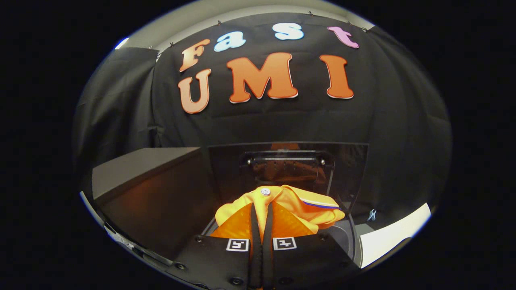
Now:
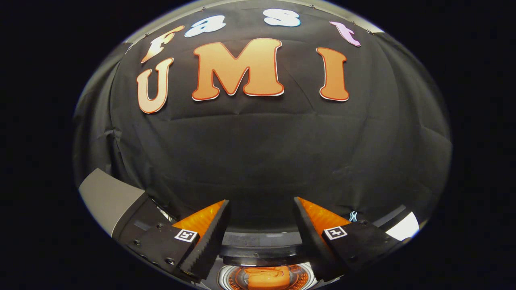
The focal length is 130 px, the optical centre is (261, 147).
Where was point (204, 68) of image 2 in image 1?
[237, 78]
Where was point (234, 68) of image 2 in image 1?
[260, 78]
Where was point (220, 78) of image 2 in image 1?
[250, 86]
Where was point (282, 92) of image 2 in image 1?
[296, 94]
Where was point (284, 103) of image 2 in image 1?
[299, 103]
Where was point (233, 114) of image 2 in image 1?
[262, 113]
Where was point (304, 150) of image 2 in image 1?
[320, 140]
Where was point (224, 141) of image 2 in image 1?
[256, 134]
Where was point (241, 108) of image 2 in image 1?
[267, 108]
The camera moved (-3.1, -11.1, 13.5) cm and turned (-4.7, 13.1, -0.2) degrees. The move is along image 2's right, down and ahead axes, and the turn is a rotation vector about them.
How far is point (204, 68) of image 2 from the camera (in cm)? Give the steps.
Same point in image 1: (237, 78)
Lens distortion: too large to triangulate
Depth ≈ 40.9 cm
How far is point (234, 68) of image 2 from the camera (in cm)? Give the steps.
Same point in image 1: (260, 78)
Lens distortion: too large to triangulate
Depth ≈ 41.9 cm
